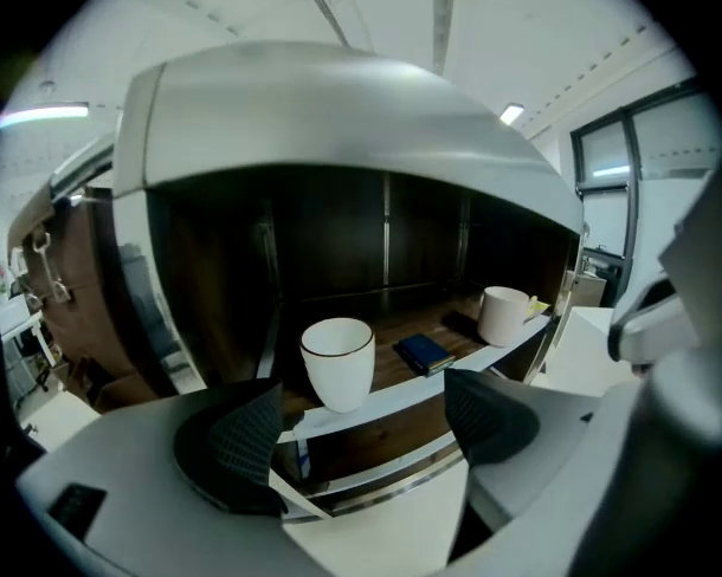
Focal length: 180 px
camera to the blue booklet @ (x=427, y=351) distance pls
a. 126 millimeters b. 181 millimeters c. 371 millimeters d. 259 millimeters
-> d
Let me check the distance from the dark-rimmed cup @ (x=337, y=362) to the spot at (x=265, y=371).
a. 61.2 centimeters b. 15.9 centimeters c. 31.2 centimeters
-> b
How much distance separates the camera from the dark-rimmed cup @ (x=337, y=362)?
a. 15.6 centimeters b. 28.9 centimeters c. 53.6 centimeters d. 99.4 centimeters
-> a
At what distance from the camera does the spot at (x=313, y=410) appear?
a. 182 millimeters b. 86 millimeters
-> a
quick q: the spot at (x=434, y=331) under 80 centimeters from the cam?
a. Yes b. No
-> a
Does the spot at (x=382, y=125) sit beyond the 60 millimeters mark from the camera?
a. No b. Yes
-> b
